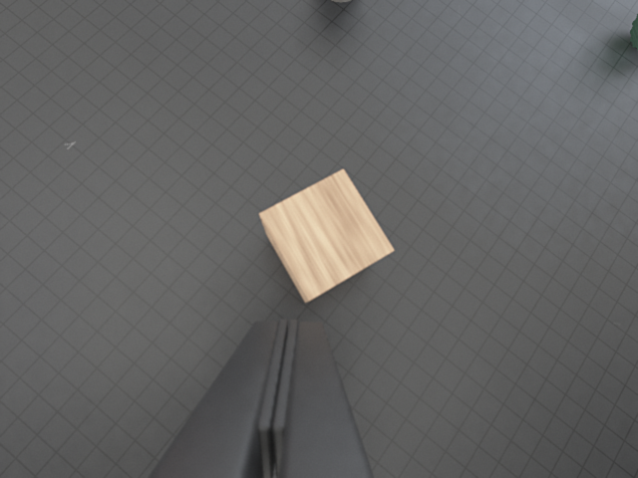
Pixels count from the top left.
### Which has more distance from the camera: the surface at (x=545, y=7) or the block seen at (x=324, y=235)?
The farther one is the surface at (x=545, y=7).

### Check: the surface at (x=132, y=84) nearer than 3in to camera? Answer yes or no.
No.

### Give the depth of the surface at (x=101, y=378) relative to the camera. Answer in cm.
Estimated at 12.7cm.

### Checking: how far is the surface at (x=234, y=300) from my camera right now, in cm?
It's roughly 13.7cm from the lens.

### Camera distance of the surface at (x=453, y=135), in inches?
The surface at (x=453, y=135) sits about 6.3in away.

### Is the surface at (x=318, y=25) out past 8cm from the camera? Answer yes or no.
Yes.

